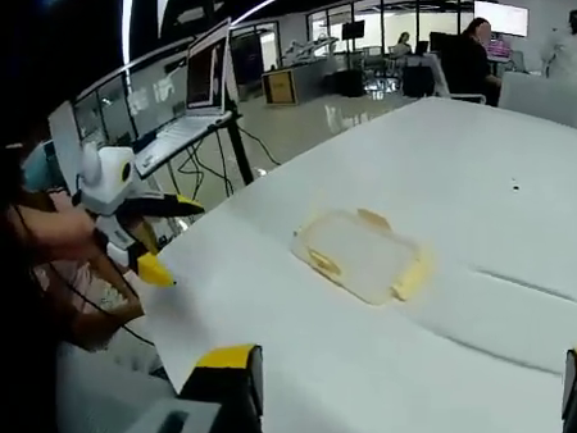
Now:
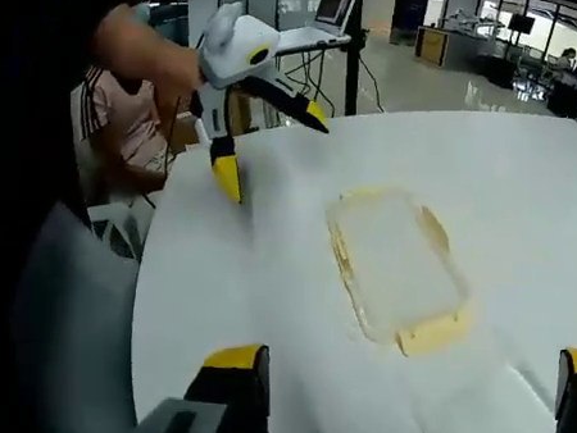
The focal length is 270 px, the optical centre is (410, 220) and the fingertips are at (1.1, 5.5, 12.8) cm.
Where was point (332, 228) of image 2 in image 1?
[304, 254]
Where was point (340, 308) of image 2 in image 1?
[341, 298]
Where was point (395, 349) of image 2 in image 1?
[394, 301]
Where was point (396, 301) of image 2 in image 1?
[376, 273]
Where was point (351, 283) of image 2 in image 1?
[341, 278]
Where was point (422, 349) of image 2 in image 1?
[412, 290]
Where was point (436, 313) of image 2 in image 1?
[406, 265]
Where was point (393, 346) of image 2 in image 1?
[391, 300]
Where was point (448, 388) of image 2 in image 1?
[443, 302]
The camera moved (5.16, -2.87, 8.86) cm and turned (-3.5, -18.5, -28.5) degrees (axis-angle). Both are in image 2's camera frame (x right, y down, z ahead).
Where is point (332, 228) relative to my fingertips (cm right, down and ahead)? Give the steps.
In image 1: (304, 254)
Lens distortion: too large to triangulate
Depth ≈ 28.8 cm
Right of the camera ≈ -8.6 cm
Down from the camera ≈ 0.9 cm
Offset = (right, down, depth) − fingertips = (-8.6, 0.9, 28.8) − (1.1, 5.5, 12.8) = (-9.7, -4.6, 16.0) cm
Would the fingertips close on that exact spot? no
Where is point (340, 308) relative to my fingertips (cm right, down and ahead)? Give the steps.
In image 1: (341, 298)
Lens distortion: small
Corrected for the turn = (341, 298) rotated by (3.5, 18.5, 28.5) degrees = (403, 259)
Parallax in x = 403 − 340 = 63 px
Pixels from centre = 403 − 410 = -7 px
Depth = (focal length × move right − pixels from centre × move ahead) / parallax = (270 × 5.16 − (-7) × 8.86) / 63 = (1393.2 − (-62.02)) / 63 = 1455.22 / 63 = 23.1 cm
Right of the camera ≈ -6.4 cm
Down from the camera ≈ 7.9 cm
Offset = (right, down, depth) − fingertips = (-6.4, 7.9, 23.1) − (1.1, 5.5, 12.8) = (-7.5, 2.4, 10.3) cm
Would the fingertips close on that exact spot? no
